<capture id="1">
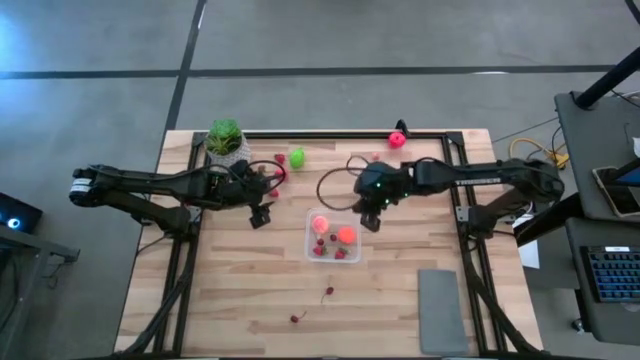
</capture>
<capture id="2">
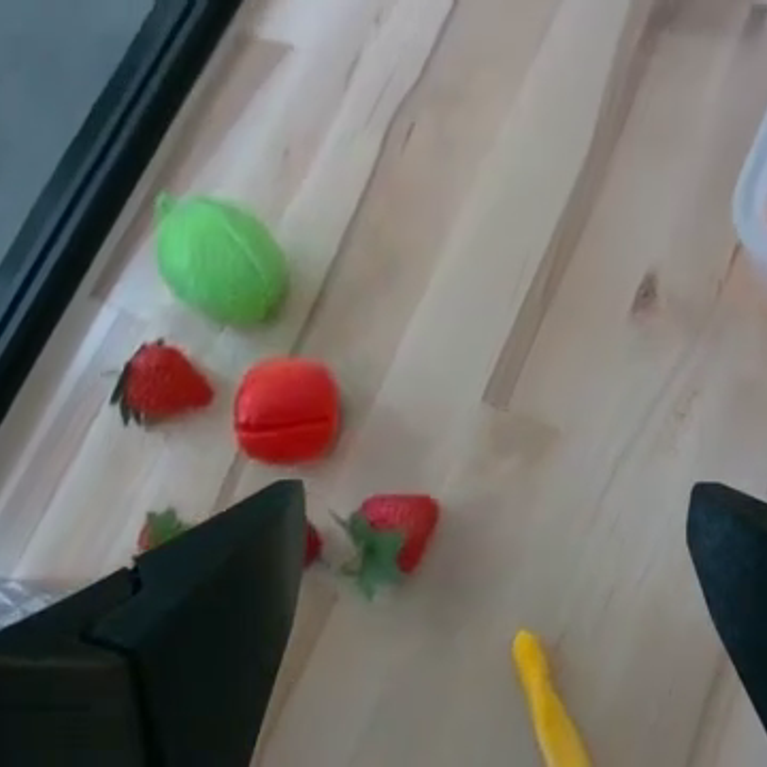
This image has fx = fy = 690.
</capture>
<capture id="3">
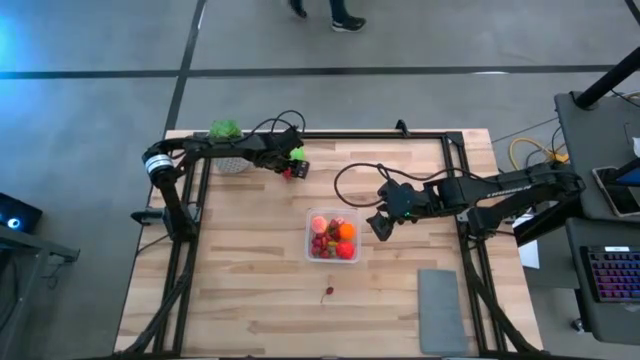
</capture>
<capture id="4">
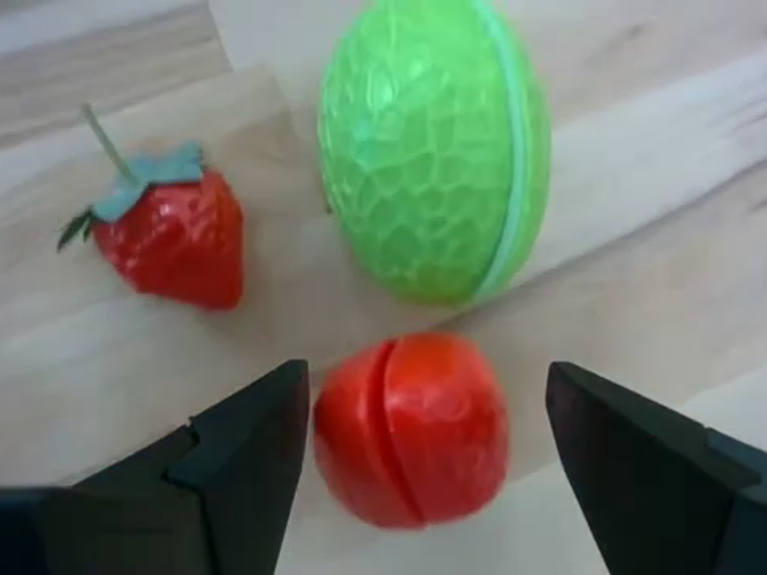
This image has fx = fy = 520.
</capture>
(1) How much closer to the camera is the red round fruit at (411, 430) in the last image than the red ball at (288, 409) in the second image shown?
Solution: 6.7 in
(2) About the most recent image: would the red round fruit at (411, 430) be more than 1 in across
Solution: yes
